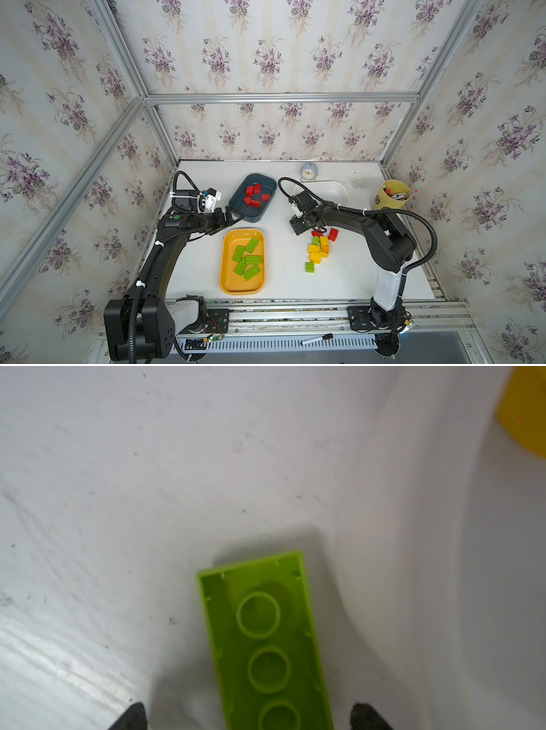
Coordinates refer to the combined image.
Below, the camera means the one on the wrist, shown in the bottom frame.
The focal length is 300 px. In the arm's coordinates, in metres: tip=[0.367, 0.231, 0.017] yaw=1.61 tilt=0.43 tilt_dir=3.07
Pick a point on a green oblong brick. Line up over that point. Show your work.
Green oblong brick: at (269, 667)
Spot straight below the gripper: (242, 719)
Gap right in the picture ≈ 0.008 m
Gap up in the picture ≈ 0.017 m
Picture right, in the arm's axes = (cos(yaw), sin(yaw)) = (cos(1.61), sin(1.61)) = (-0.039, 0.999)
Picture up, in the arm's axes = (-sin(yaw), cos(yaw)) = (-0.999, -0.039)
Move = gap right * picture right + gap up * picture up = 0.008 * (-0.039, 0.999) + 0.017 * (-0.999, -0.039) = (-0.017, 0.007) m
Target = tip + move = (0.367, 0.231) + (-0.017, 0.007) = (0.350, 0.238) m
Distance to move = sqrt((-0.017)^2 + 0.007^2) = 0.018 m
Lined up already (within 0.02 m)? 0.018 < 0.02, so yes
